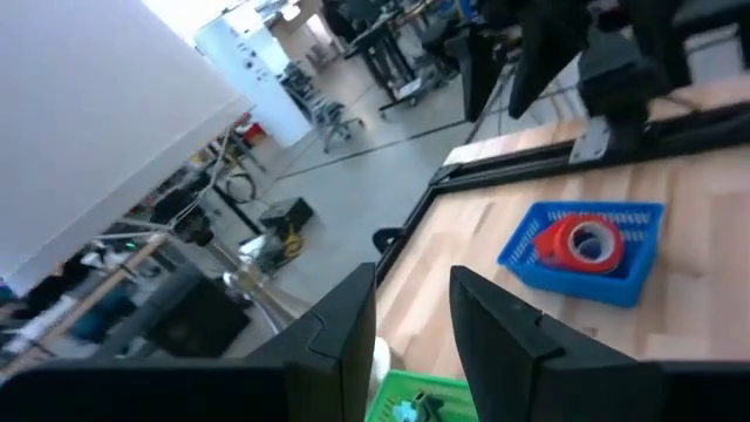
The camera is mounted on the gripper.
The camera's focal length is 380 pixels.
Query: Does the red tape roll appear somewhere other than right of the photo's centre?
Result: No.
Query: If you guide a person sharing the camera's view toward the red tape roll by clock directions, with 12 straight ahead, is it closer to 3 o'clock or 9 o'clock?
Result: 3 o'clock.
